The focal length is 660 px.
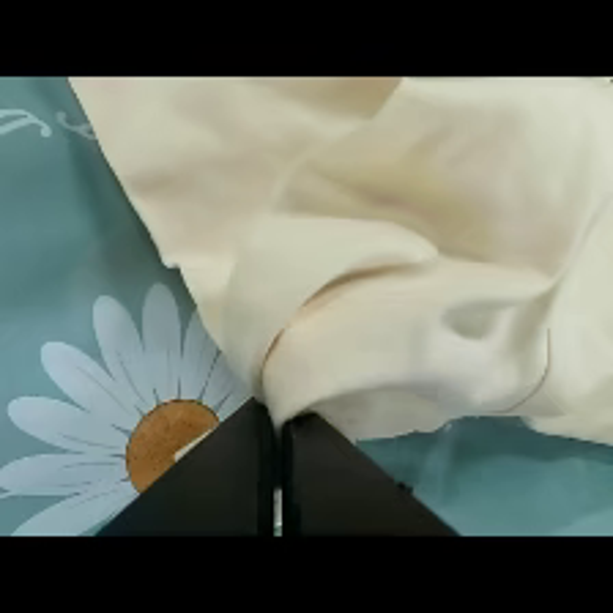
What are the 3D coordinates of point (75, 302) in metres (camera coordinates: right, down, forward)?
(-0.068, -0.005, 0.211)

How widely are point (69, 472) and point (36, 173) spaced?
0.096 meters

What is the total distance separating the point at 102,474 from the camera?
0.218m

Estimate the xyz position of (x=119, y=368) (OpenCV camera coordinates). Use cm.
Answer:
(-5.6, 1.7, 22.1)

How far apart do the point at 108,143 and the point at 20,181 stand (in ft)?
0.096

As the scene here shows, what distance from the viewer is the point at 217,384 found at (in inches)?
9.37

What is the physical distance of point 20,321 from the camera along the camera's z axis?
203 mm

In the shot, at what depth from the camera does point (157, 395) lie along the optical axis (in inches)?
8.95

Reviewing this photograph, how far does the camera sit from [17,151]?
20.0 cm

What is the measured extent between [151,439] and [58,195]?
87mm

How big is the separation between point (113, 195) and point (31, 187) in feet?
0.083

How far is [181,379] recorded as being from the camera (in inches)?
9.12

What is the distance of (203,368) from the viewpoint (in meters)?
0.235

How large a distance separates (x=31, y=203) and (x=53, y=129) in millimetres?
24

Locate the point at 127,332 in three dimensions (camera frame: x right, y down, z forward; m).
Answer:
(-0.053, 0.005, 0.220)

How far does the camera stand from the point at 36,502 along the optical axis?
20.8 cm

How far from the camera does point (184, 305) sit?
0.230 m

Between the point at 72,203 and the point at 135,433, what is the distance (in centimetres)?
7.9
